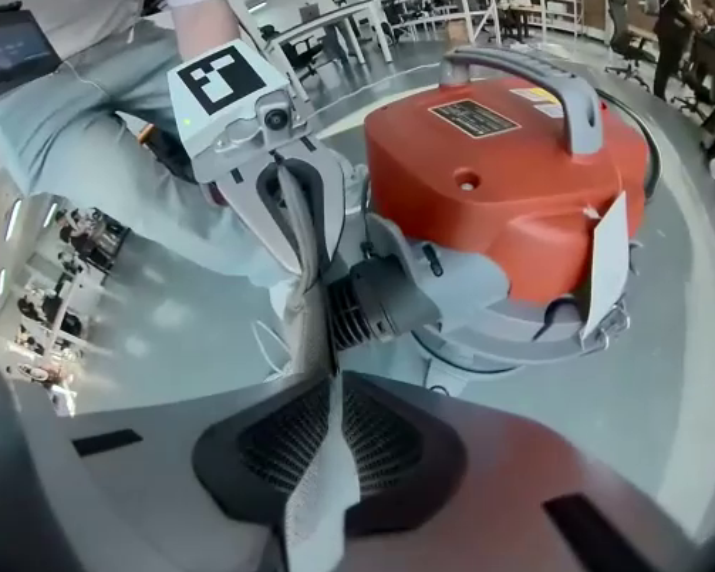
The scene depth at point (x=257, y=147) is 13.9cm.
distance from point (x=506, y=214) to point (x=257, y=147) is roughly 18.0cm
The camera sees point (x=249, y=199) at a depth of 14.4cm.
